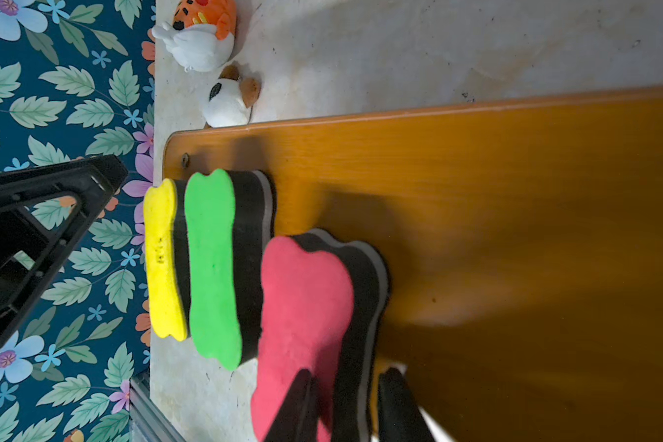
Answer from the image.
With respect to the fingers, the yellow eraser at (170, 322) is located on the left.
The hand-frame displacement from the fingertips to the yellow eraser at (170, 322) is 8.0 cm left, 3.2 cm down and 5.2 cm forward.
